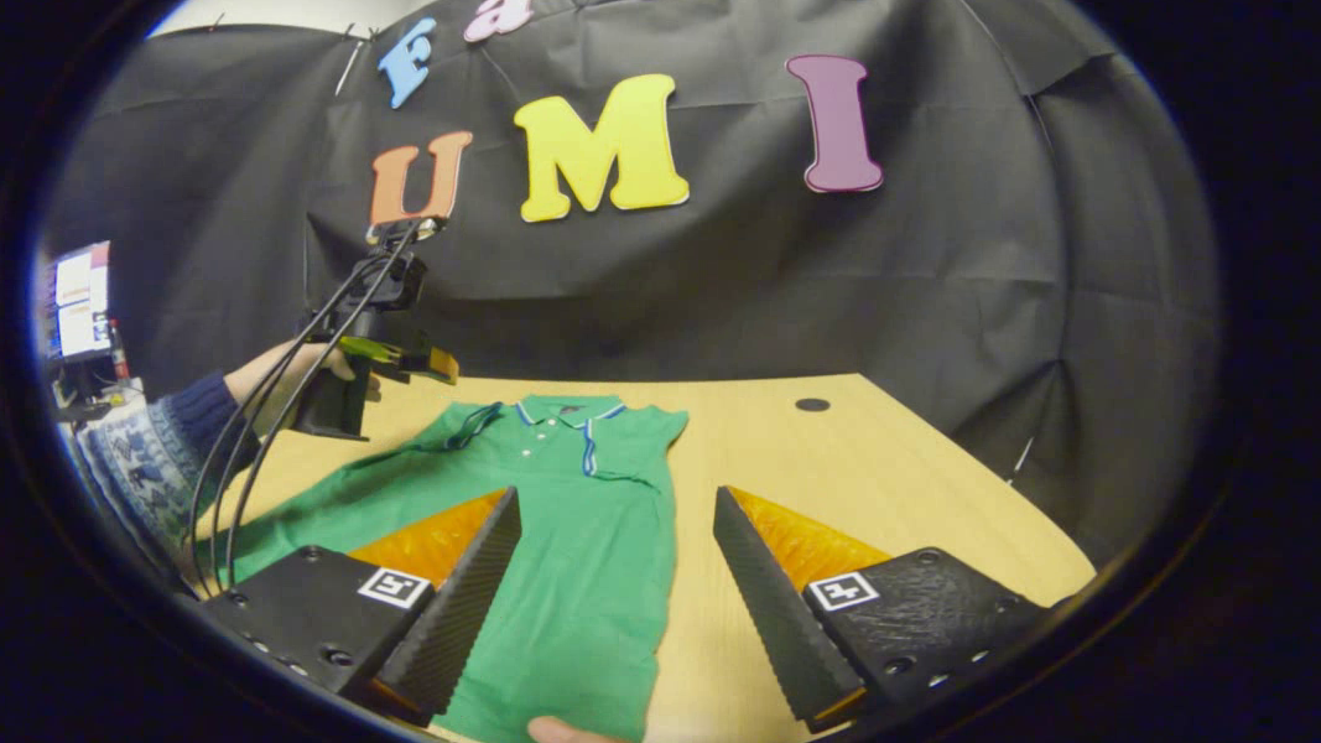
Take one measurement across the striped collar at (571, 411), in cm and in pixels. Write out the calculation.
Physical size ≈ 16.1 cm
Opposite edges: (516, 410), (620, 412)
Size in the image = sqrt((620 - 516)^2 + (412 - 410)^2) = 104 px
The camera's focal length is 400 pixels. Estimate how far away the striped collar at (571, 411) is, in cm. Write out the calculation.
Depth = focal length * physical size / size in the image = 400 * 16.1 / 104 = 61.9 cm
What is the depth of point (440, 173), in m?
0.81
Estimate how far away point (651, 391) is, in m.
0.68
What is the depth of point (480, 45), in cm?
74.0
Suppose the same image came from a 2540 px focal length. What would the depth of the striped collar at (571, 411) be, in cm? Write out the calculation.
Depth = focal length * physical size / size in the image = 2540 * 16.1 / 104 = 393.2 cm
